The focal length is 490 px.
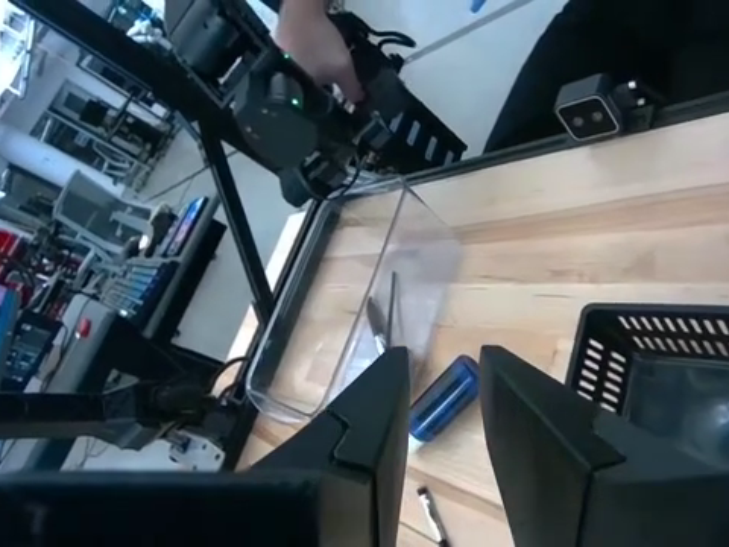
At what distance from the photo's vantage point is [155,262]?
1193 millimetres

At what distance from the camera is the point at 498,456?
0.294 feet

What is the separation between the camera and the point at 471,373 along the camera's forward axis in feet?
1.282

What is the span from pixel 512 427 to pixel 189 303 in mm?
1117

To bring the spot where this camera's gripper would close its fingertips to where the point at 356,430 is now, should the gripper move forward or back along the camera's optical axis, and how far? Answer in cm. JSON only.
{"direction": "back", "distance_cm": 4.1}

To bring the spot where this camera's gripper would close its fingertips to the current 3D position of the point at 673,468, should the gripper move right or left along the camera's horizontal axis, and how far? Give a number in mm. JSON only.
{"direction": "right", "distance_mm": 18}

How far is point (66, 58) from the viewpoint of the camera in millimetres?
4539

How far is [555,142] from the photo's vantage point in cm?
47.0

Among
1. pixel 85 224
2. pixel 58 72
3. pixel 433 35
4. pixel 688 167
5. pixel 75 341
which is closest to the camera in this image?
pixel 688 167

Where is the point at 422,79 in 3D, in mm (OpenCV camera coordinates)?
(333, -1086, 2748)

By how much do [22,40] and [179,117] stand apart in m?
4.880

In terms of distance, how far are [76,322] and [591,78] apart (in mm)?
1258

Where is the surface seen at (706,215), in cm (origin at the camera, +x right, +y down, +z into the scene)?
(23.9, -4.1, 32.4)

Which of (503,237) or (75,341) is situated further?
(75,341)

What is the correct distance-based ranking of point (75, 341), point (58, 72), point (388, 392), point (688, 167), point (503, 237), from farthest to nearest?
point (58, 72) → point (75, 341) → point (503, 237) → point (688, 167) → point (388, 392)

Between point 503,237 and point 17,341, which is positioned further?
point 17,341

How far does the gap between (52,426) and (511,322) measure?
489mm

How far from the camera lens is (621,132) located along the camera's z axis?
405mm

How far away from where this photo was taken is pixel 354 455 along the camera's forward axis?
61 millimetres

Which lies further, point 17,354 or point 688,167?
point 17,354

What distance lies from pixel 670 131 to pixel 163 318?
0.993 meters

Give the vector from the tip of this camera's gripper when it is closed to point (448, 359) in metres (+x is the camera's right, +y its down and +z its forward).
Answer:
(0.061, 0.060, 0.347)

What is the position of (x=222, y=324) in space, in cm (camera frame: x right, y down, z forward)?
(-86.0, 31.2, 307.9)

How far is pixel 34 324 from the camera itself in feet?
4.067

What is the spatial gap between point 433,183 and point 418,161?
25.2 cm

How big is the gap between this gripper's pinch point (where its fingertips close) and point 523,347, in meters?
0.311

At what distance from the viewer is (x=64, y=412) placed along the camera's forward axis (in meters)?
0.557
